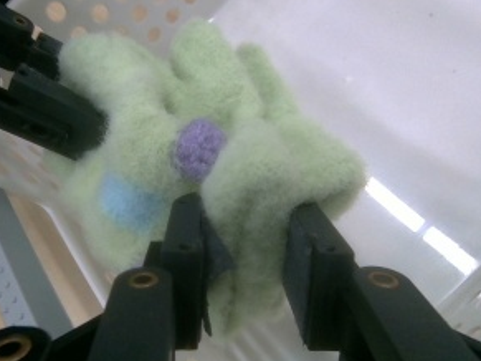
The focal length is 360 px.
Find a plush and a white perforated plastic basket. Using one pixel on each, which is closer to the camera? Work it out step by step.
Plush: pixel (212, 134), depth ≈ 9.1 cm
White perforated plastic basket: pixel (423, 77), depth ≈ 16.2 cm
Depths: 9.1 < 16.2
Answer: plush
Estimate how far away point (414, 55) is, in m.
0.166
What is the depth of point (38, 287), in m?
0.115
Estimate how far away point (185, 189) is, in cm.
9.5
